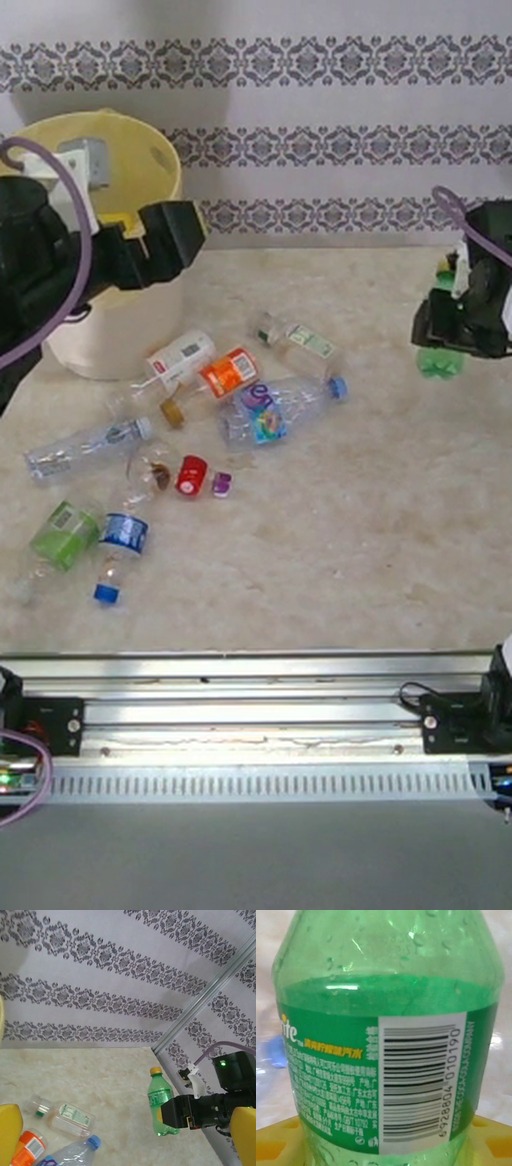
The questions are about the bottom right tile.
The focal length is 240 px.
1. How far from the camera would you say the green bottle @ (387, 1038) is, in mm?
47
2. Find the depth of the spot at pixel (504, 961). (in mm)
226
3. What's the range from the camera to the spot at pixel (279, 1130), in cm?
7.5
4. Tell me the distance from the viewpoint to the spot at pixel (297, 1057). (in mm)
57
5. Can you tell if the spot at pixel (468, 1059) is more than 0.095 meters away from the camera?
no
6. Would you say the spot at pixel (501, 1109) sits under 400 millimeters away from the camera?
yes
